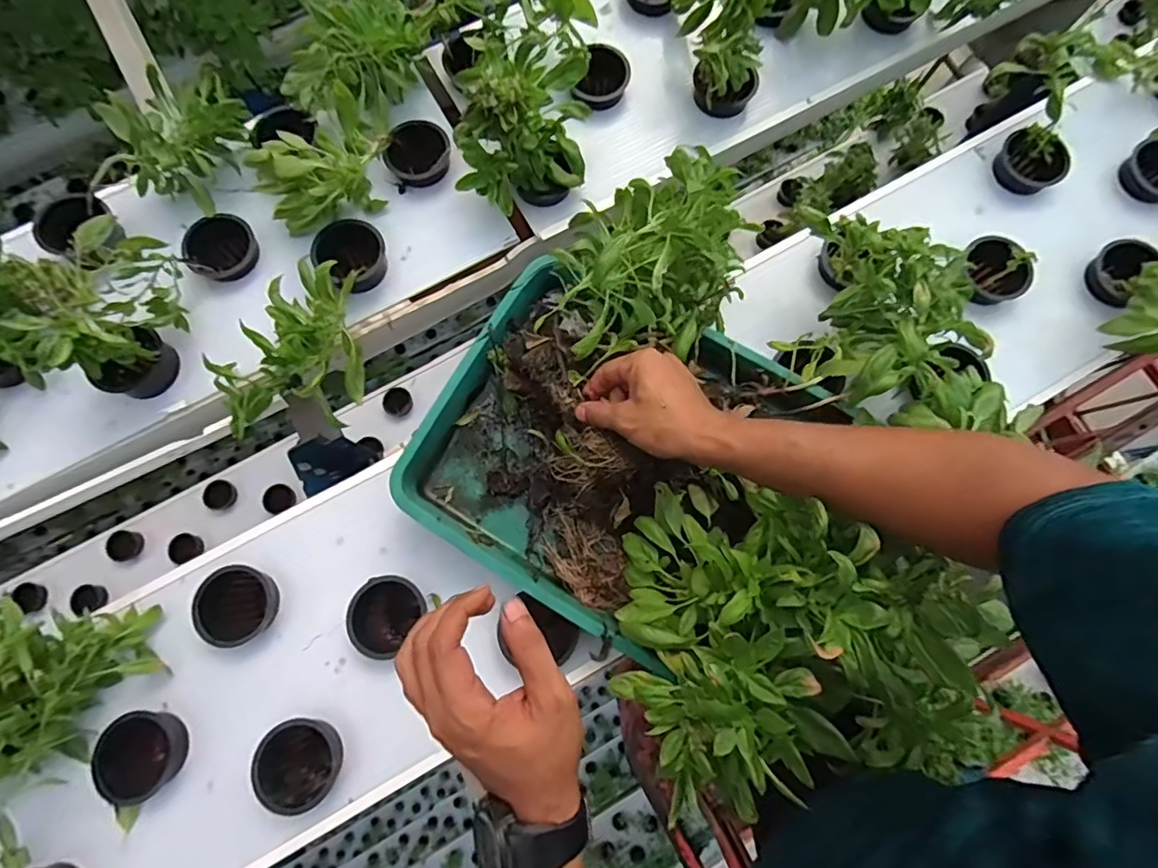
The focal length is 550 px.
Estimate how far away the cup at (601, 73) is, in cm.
68.4
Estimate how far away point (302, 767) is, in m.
0.503
